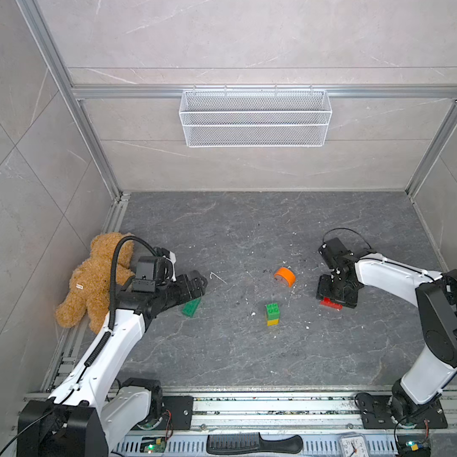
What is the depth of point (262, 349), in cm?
85.0
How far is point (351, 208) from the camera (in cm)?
118.9
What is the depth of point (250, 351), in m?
0.85
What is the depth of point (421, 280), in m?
0.53
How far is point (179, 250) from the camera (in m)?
1.06
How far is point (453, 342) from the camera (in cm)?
46.8
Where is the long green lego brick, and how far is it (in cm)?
(189, 308), 90.7 cm
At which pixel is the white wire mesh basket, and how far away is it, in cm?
(206, 123), 95.6 cm
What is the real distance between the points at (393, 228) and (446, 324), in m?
0.70
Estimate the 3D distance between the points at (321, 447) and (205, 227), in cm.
72.2
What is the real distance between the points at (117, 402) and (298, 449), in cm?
42.3
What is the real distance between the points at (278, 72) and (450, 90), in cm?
52.8
